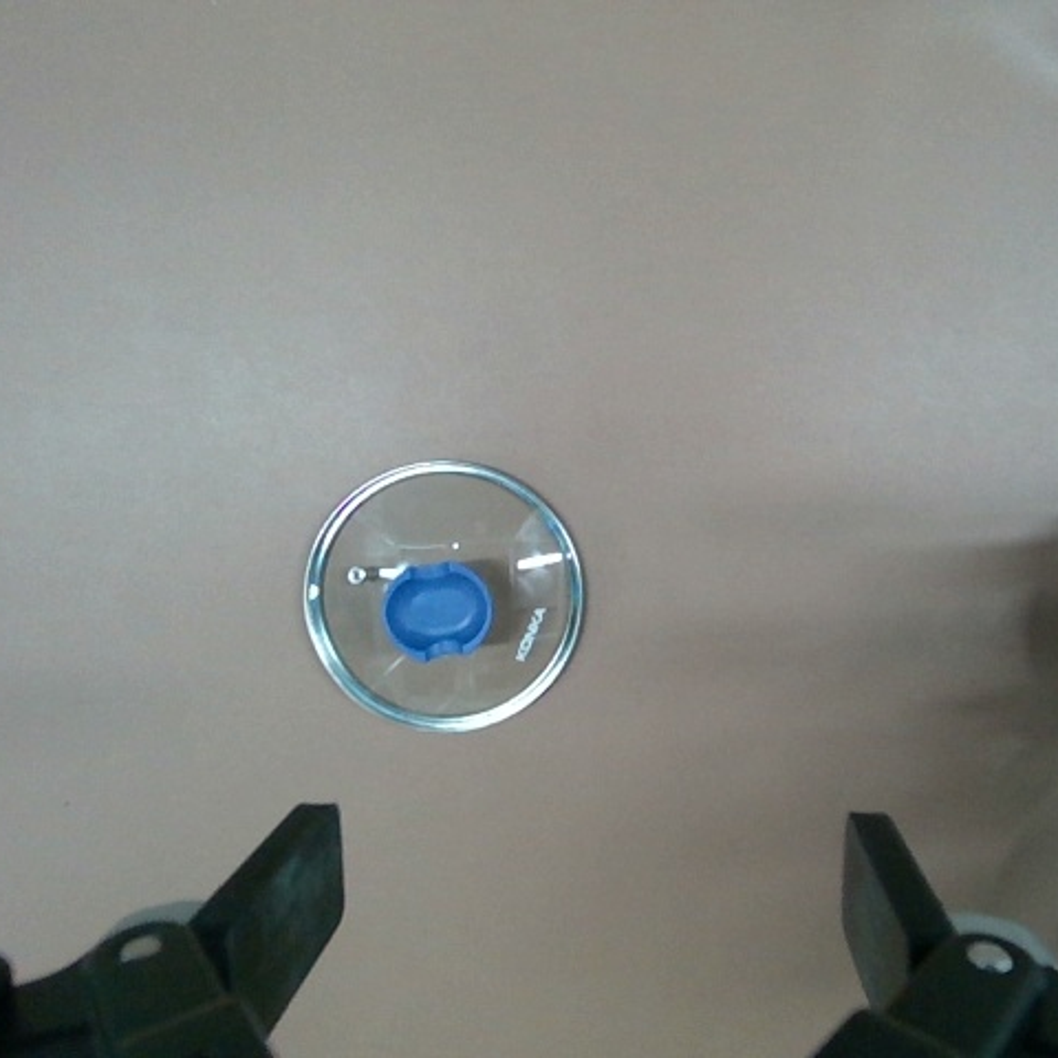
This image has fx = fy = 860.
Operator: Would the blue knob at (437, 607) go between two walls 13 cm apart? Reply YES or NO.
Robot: YES.
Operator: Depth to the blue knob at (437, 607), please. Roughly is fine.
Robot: Its depth is about 20 in.
